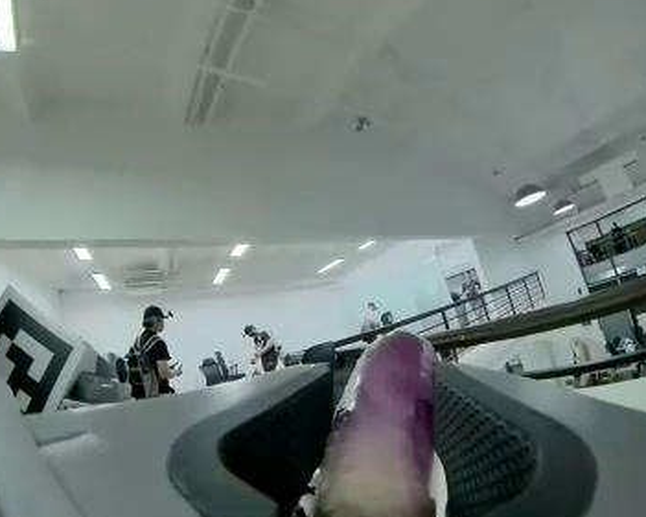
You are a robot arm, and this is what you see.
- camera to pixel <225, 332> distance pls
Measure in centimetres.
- Roughly 804.6 centimetres.
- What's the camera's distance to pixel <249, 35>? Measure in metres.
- Maybe 2.141 metres.
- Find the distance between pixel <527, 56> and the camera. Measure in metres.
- 2.405 metres from the camera.
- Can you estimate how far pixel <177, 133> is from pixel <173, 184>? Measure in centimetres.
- 58.3 centimetres or so.
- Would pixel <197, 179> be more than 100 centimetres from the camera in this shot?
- Yes
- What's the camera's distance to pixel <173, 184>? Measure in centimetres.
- It's about 269.9 centimetres away.
